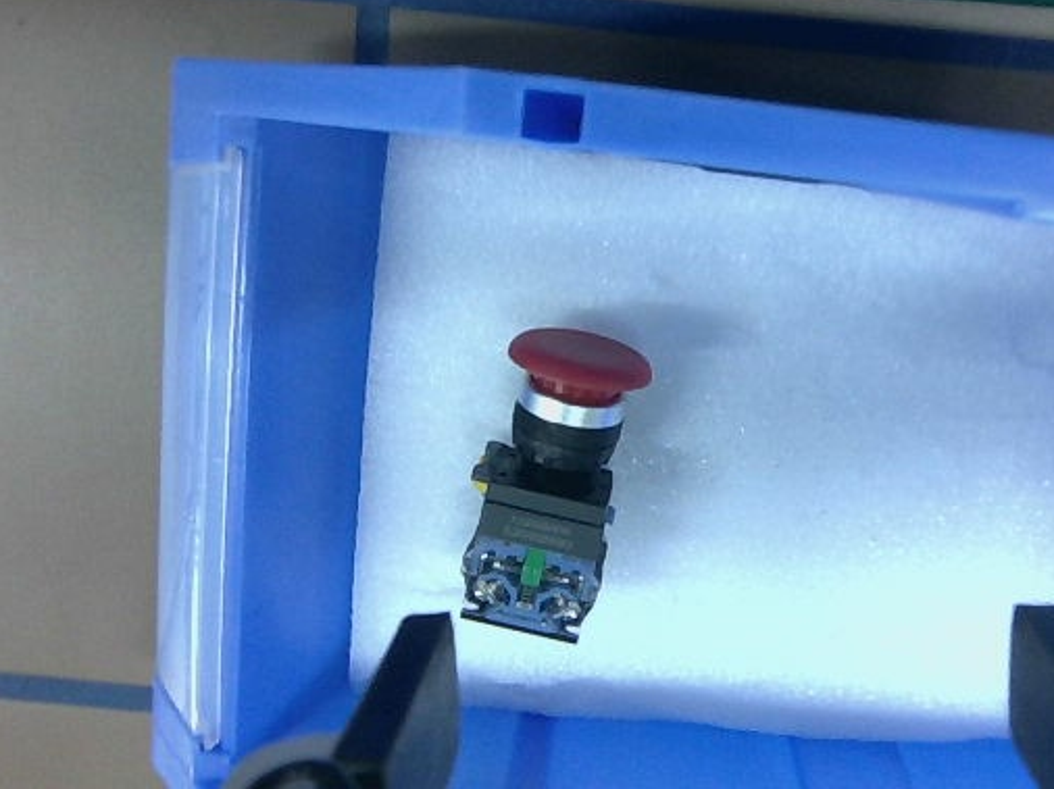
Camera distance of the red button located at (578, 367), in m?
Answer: 0.246 m.
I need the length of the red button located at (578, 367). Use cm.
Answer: 3.5 cm.
